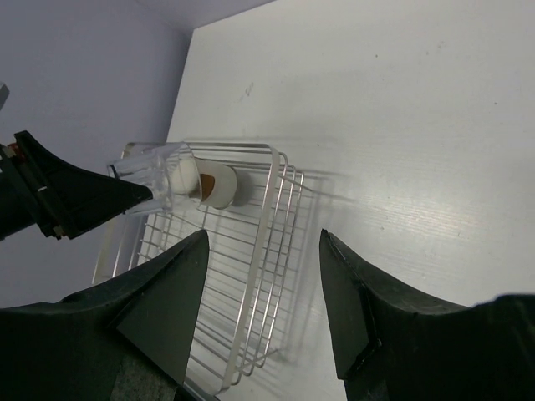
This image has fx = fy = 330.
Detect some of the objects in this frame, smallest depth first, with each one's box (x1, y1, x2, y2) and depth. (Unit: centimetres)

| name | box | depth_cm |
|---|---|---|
| white ball | [171, 158, 199, 195] | 48.8 |
| white cup | [171, 158, 237, 209] | 49.8 |
| metal wire basket | [94, 142, 304, 394] | 53.6 |

